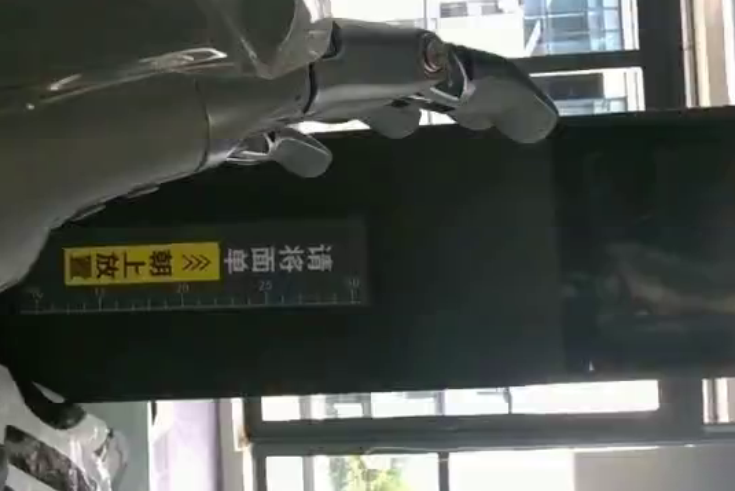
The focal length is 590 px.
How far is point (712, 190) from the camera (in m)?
0.321
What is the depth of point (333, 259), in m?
0.334
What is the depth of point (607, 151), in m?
0.324
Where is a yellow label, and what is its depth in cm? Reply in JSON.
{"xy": [165, 263], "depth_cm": 33.8}
